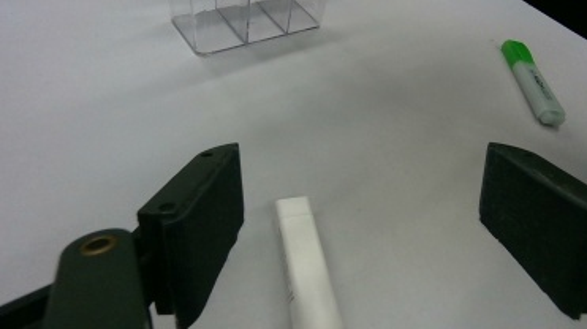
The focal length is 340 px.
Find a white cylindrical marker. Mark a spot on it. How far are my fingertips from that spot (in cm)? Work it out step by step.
Where the fingertips would meet: at (364, 162), depth ≈ 11.4 cm
White cylindrical marker: at (315, 309), depth ≈ 15.7 cm
Ahead = object depth - fingertip depth = 15.7 - 11.4 = 4.3 cm
Right of the fingertips ≈ -1.9 cm
Down from the fingertips ≈ 7.0 cm
Total distance = √(ahead² + right² + down²) = √(4.3² + (-1.9)² + 7.0²) = 8.4 cm
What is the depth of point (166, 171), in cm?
20.7
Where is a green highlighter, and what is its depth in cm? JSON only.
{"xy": [548, 111], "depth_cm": 31.6}
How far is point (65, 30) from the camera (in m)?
0.261
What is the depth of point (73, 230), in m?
0.175
